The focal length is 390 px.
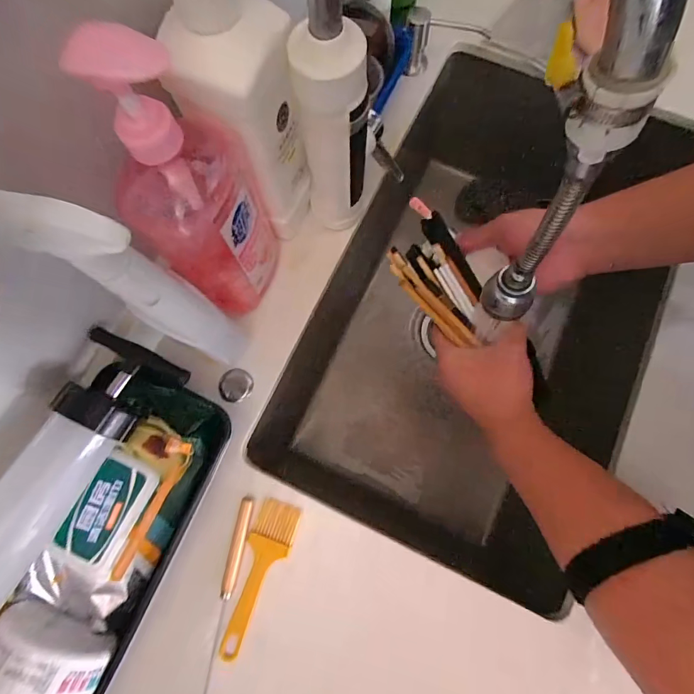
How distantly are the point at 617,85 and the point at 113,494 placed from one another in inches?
17.14

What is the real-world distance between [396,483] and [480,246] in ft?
1.177

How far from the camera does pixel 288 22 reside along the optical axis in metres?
0.272

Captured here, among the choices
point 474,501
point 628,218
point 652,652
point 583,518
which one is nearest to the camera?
point 652,652

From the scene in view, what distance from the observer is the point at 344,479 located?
0.583 m

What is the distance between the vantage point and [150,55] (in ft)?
0.641

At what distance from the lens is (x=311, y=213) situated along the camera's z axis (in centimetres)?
44.7

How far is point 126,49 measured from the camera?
0.194m

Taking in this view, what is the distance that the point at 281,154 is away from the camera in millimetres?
344

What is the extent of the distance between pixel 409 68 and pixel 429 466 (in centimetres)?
55.5

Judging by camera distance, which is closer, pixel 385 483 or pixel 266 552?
pixel 266 552

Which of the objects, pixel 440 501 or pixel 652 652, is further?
pixel 440 501

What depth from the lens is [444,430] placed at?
63.6 centimetres

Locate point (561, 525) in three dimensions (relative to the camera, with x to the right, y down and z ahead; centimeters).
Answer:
(17.7, 14.7, 32.2)

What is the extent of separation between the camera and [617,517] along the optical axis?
30.6 centimetres

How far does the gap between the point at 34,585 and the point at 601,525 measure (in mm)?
468

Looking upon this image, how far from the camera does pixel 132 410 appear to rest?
0.351 meters

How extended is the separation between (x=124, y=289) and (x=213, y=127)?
0.459 feet

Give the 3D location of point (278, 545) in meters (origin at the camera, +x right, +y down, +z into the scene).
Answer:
(-0.066, 0.193, 0.377)

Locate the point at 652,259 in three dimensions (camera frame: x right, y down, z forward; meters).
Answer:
(0.288, -0.082, 0.368)

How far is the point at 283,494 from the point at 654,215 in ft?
1.411

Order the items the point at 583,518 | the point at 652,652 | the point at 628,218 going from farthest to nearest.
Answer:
the point at 628,218 > the point at 583,518 > the point at 652,652

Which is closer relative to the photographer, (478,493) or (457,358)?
(457,358)
